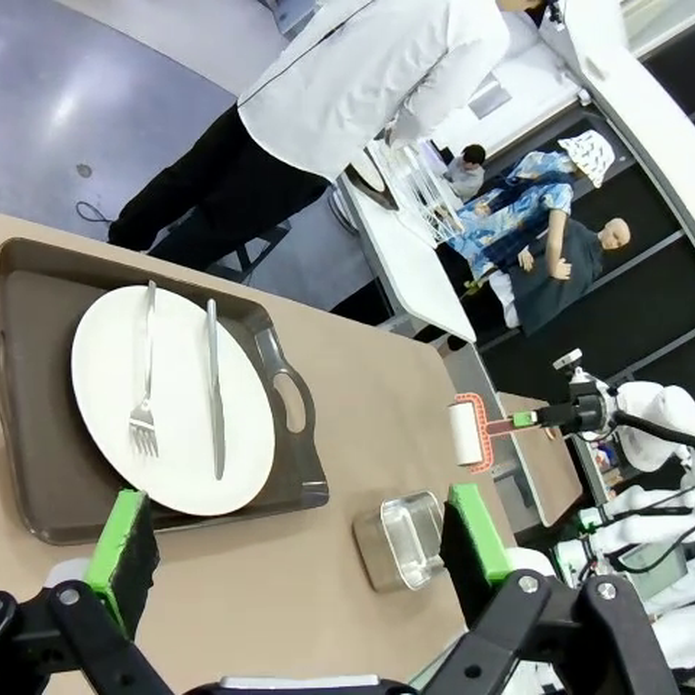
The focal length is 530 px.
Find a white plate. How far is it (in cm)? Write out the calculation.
Location: (107, 355)
Edge pixels: (103, 297), (242, 506)
Span in pixels = √((242 - 103)² + (506 - 297)²) = 251 px
True span ≈ 25.1 cm
Distance from the camera = focal length × true span / span in pixels = 530 × 25.1 / 251 = 53.0 cm
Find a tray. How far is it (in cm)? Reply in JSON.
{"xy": [65, 484], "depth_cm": 40.0}
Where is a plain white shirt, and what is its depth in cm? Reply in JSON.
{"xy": [406, 61], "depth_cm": 88.9}
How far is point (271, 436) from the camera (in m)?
0.60
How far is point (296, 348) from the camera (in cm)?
78.4
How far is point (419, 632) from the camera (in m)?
0.67
